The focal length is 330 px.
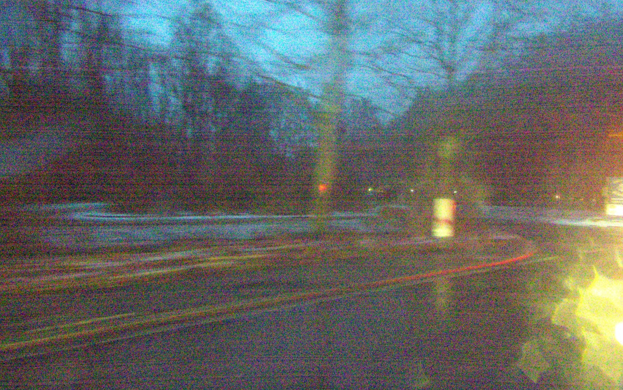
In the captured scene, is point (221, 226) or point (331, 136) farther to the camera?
point (331, 136)

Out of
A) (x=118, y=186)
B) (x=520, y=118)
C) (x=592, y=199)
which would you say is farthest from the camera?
(x=592, y=199)

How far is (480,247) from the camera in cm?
870

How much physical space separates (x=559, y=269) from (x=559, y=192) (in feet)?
172

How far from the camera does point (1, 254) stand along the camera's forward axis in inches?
244

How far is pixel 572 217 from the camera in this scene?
22.2m

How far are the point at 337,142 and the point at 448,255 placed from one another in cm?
462

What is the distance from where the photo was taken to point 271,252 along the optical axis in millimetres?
6735

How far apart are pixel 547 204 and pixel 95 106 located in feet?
174

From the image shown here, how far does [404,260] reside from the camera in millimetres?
7088

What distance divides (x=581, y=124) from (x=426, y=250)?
44.1 meters

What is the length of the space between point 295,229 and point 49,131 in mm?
5547

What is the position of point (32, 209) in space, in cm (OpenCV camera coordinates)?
(-526, 26, 620)

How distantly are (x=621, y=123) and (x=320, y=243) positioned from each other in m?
42.3

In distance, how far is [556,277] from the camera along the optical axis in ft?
20.0

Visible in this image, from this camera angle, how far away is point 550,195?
51512 mm

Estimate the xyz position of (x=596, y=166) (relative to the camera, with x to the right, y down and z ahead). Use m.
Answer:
(38.99, -3.69, 44.57)

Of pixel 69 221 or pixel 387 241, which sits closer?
pixel 69 221

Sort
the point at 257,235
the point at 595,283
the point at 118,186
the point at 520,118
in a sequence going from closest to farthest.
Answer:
the point at 595,283, the point at 118,186, the point at 257,235, the point at 520,118

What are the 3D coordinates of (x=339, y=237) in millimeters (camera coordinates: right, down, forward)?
(703, 1032, 8259)

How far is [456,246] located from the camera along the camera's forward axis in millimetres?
8813

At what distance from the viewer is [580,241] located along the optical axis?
1052 centimetres

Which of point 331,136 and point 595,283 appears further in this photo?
point 331,136
